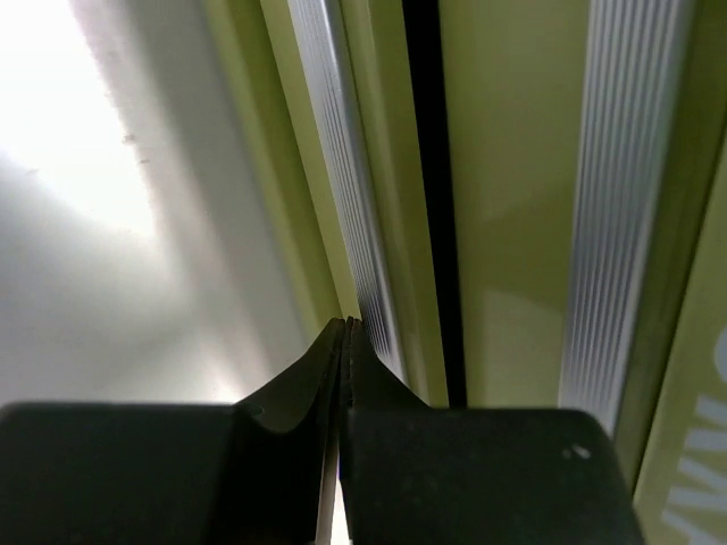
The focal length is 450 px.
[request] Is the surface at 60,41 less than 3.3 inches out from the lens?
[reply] No.
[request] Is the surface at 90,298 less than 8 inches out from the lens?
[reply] Yes.
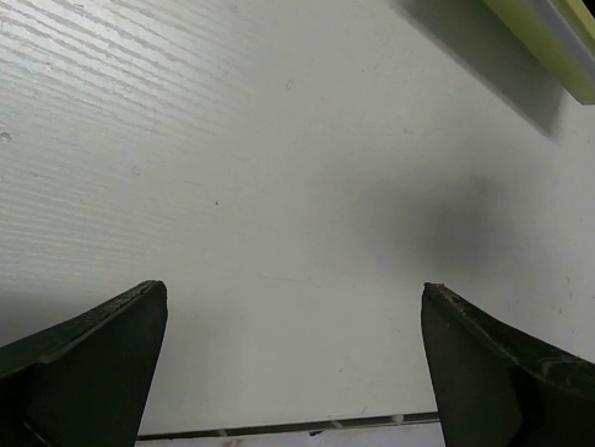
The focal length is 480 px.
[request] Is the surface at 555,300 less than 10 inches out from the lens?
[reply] No.
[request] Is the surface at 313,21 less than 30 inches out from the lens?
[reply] Yes.
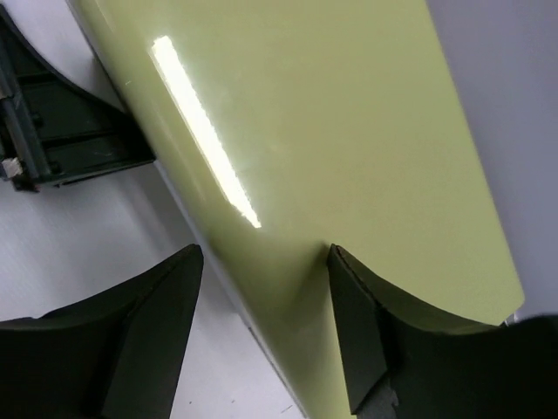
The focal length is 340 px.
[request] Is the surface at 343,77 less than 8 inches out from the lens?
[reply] Yes.
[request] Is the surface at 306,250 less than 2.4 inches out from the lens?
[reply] No.
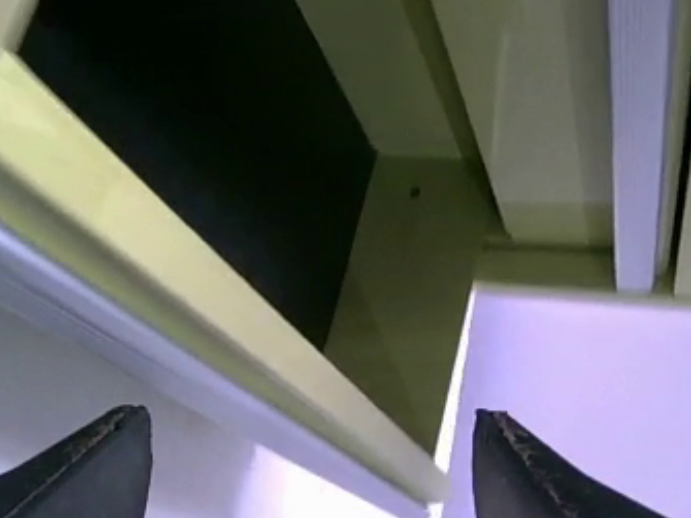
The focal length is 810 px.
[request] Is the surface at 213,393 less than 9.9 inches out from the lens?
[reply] Yes.
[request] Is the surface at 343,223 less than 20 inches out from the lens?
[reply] Yes.
